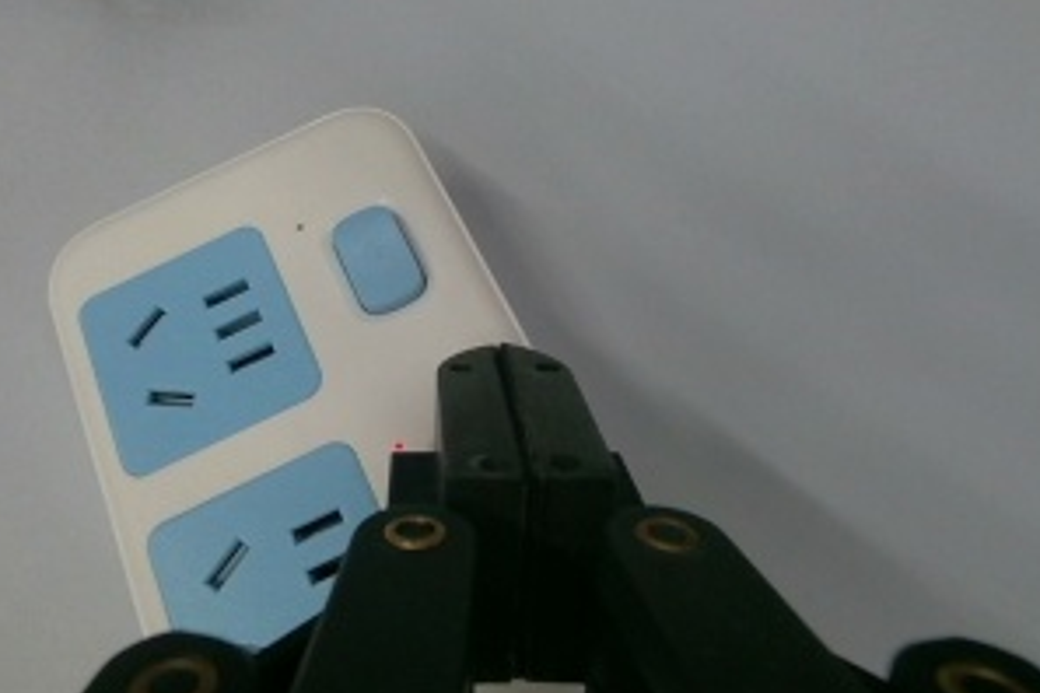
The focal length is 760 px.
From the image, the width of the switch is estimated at 1.1 cm.
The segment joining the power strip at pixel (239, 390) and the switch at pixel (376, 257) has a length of 3.0 cm.
